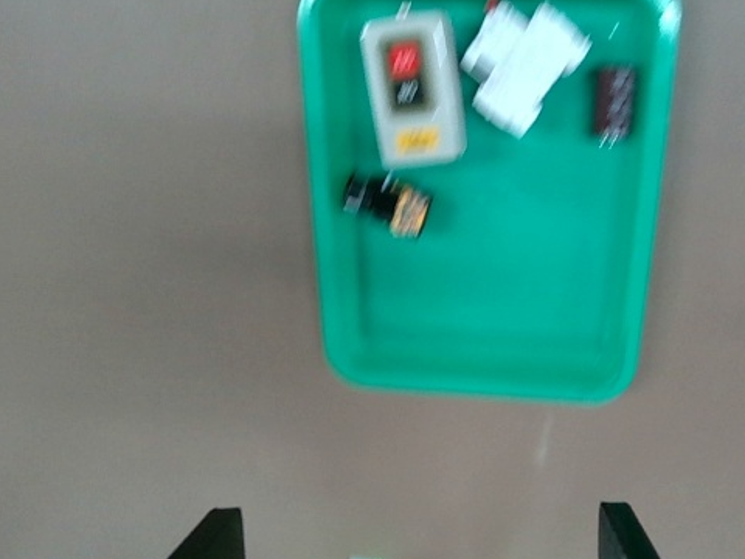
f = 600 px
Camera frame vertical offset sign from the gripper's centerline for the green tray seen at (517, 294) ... up
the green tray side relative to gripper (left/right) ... right
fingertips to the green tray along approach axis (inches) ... 13.7
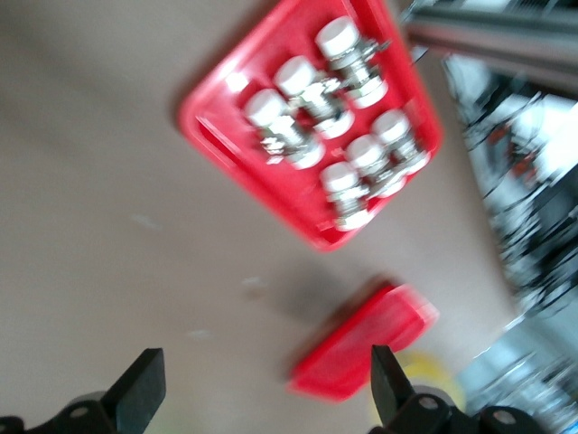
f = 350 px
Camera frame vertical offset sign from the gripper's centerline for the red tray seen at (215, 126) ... up
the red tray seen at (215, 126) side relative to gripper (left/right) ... left
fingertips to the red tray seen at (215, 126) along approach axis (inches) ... 9.9
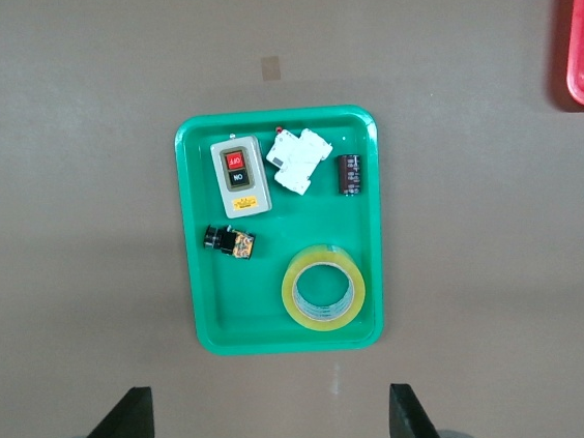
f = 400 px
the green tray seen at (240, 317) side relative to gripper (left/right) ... left
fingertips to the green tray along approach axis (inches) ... 16.7
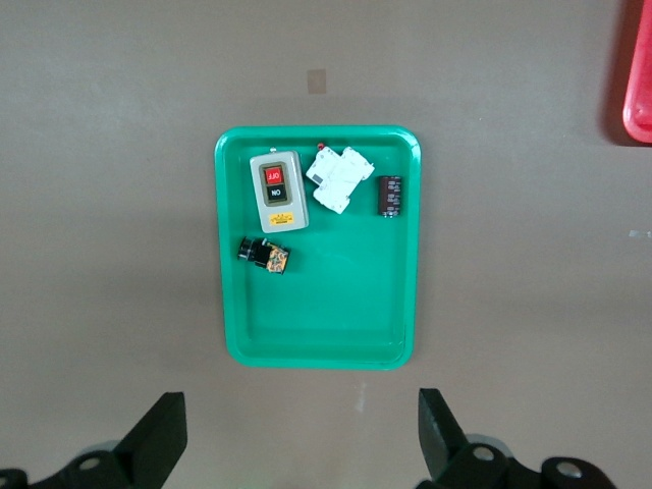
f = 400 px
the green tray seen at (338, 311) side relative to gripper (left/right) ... right
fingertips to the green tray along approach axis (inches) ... 15.8
